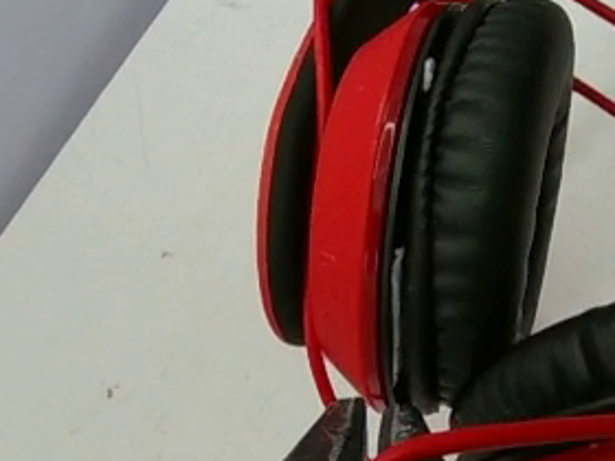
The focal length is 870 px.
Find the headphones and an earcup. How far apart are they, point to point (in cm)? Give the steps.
Headphones: at (409, 209), depth ≈ 15.9 cm
Earcup: at (488, 159), depth ≈ 15.6 cm
Difference across the image ≈ 1.7 cm
Depth difference = 15.9 − 15.6 = 0.3 cm
Distance = √(difference across the image² + depth difference²) = √(1.7² + 0.3²) = 1.7 cm
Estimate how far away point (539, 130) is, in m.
0.161
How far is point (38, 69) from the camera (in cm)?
59.9
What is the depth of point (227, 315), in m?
0.490
